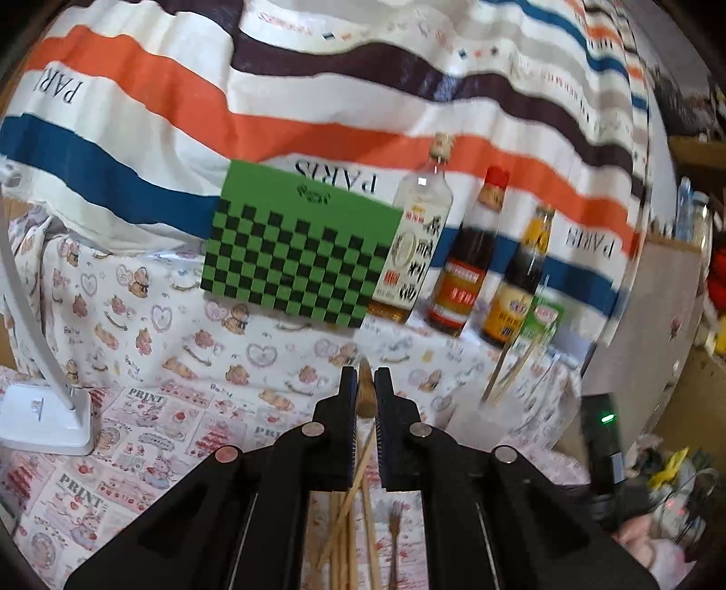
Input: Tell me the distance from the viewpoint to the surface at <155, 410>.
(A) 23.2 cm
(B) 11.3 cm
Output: (A) 23.2 cm
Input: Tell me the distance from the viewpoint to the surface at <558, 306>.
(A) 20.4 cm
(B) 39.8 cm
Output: (B) 39.8 cm
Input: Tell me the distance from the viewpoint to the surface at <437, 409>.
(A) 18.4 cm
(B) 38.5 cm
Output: (B) 38.5 cm
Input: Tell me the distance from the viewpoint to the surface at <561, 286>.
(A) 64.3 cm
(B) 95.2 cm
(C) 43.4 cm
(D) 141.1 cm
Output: (C) 43.4 cm
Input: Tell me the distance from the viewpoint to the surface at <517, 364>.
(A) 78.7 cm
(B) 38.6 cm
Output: (B) 38.6 cm
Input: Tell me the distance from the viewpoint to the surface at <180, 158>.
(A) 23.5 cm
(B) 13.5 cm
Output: (A) 23.5 cm
